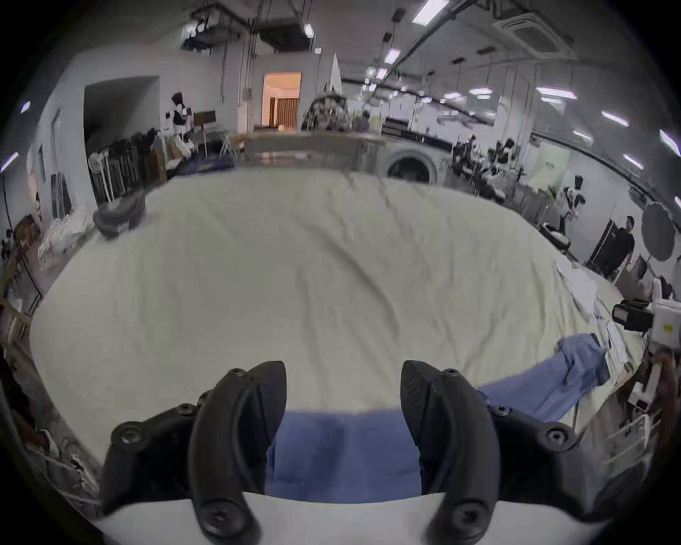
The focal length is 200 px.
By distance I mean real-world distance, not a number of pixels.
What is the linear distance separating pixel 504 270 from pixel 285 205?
603 millimetres

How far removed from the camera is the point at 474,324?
28.7 cm

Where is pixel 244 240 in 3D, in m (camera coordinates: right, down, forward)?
(-0.186, -0.064, 0.361)

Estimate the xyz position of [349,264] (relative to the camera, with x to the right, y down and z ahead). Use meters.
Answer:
(0.015, -0.014, 0.350)

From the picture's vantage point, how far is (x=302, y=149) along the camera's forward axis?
93.7 cm

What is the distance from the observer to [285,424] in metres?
0.162

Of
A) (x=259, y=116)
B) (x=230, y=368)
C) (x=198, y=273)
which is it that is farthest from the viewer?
(x=259, y=116)

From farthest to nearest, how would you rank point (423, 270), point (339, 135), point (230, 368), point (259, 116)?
point (259, 116)
point (339, 135)
point (423, 270)
point (230, 368)

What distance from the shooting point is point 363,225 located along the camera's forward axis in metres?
0.463

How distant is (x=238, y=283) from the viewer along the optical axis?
282mm

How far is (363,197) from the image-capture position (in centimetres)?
61.0

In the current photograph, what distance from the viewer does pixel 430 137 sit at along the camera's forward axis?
45.87 inches

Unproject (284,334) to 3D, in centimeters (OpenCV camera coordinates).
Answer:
(-7.0, 7.6, 23.8)

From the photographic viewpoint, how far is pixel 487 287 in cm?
36.1

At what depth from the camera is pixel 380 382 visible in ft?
0.687

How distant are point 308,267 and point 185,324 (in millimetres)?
210

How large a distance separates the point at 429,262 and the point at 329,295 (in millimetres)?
228

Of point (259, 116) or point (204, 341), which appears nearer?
point (204, 341)

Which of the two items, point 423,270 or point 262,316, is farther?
point 423,270

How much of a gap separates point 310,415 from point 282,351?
0.265 feet

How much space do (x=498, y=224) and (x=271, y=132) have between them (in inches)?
42.34

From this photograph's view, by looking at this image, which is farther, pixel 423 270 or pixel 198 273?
pixel 423 270

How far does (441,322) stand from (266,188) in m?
0.597
